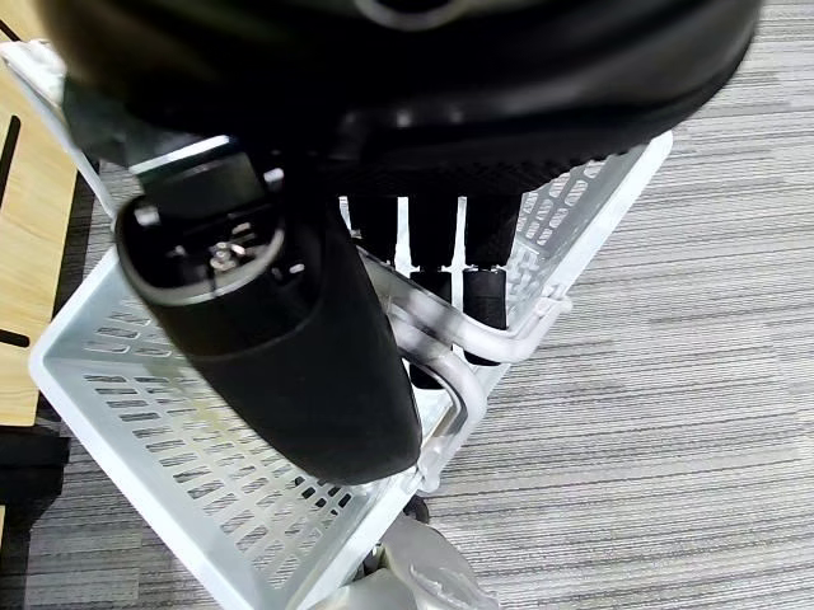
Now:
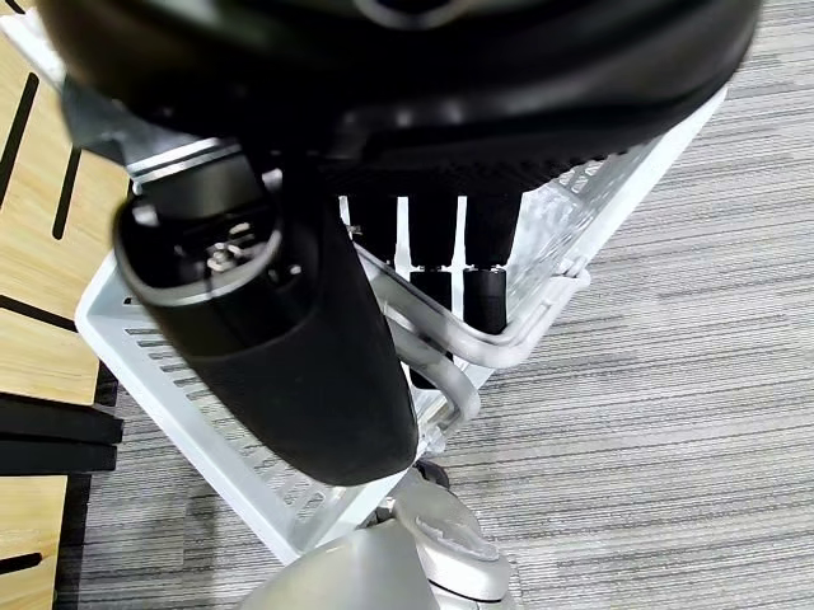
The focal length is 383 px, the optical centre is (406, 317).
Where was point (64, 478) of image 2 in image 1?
[2, 508]
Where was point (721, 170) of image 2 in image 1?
[716, 191]
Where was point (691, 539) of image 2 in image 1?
[671, 576]
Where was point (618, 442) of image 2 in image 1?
[604, 474]
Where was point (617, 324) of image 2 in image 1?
[606, 349]
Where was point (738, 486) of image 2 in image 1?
[719, 521]
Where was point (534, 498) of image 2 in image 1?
[516, 532]
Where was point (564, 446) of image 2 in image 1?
[548, 477]
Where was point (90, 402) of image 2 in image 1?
[31, 422]
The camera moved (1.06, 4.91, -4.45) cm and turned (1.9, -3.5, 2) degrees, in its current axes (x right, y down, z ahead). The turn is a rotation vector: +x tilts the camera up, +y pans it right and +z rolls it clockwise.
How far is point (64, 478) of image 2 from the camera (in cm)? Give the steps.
In image 1: (2, 508)
Lens distortion: too large to triangulate
Depth ~ 55.4 cm
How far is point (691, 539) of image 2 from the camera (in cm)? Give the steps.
In image 1: (671, 576)
Lens distortion: small
Without the rotation = (671, 576) rotated by (-1.9, 3.5, -2) degrees = (724, 597)
Shift in y = 597 - 539 = 58 px
Pixels from centre = 597 - 317 = 280 px
Depth = (focal length * move down - pixels from centre * move ahead) / shift = (383 * 4.91 - 280 * (-4.45)) / 58 = (1880.53 - (-1246)) / 58 = 3126.53 / 58 = 53.9 cm
